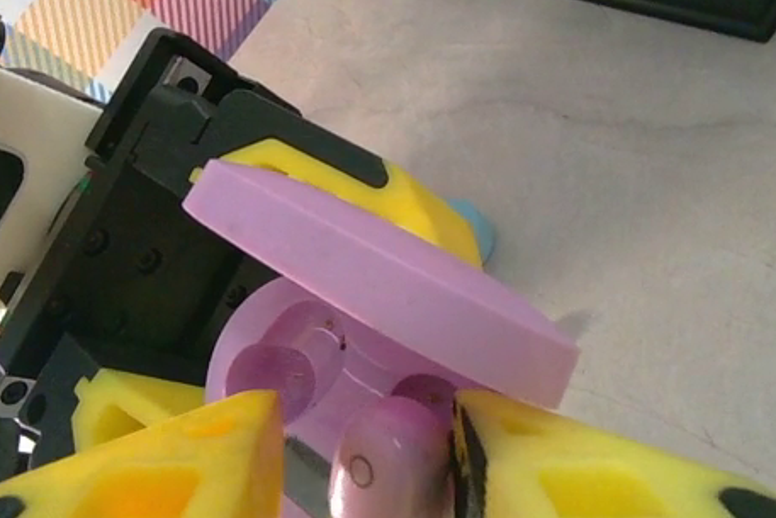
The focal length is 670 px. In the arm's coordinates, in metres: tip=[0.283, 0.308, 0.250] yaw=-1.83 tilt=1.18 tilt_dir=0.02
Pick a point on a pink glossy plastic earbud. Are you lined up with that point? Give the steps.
Pink glossy plastic earbud: at (393, 489)
Going straight down, the gripper lands at: (367, 425)
Error right in the image ≈ 0.005 m
Error up in the image ≈ -0.010 m
Image right, in the arm's axes = (cos(yaw), sin(yaw)) = (cos(-1.83), sin(-1.83)) = (-0.256, -0.967)
Image up, in the arm's axes = (-sin(yaw), cos(yaw)) = (0.967, -0.256)
Move = error right × image right + error up × image up = 0.005 × (-0.256, -0.967) + (-0.010) × (0.967, -0.256) = (-0.011, -0.002) m
Goal = tip + move = (0.283, 0.308) + (-0.011, -0.002) = (0.272, 0.306) m
Length of the move = √((-0.011)² + (-0.002)²) = 0.011 m
Lined up (within 0.02 m)? 0.011 < 0.02, so yes
